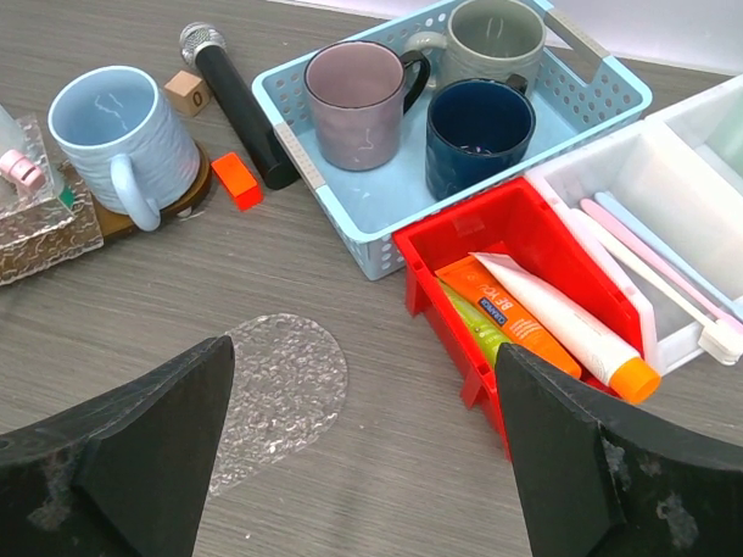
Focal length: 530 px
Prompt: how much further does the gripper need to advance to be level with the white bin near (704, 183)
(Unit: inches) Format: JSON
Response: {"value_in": 9.6}

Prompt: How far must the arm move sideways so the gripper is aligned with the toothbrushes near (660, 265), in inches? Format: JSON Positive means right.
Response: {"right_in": 9.3}

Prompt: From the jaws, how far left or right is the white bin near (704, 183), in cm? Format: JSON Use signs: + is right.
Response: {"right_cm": 26.2}

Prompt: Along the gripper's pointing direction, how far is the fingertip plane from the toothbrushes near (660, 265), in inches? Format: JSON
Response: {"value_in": 8.1}

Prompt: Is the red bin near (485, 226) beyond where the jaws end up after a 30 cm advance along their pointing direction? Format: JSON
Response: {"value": false}

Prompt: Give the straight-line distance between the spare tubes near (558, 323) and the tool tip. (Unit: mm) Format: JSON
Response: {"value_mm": 271}

